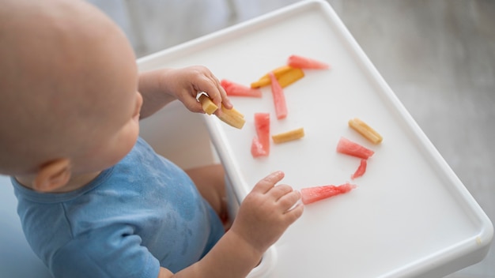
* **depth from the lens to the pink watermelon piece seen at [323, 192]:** 1006 mm
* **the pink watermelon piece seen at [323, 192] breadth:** 16 mm
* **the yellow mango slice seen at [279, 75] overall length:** 76 mm
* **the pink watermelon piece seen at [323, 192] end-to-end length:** 69 mm
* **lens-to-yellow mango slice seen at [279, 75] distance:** 1136 mm
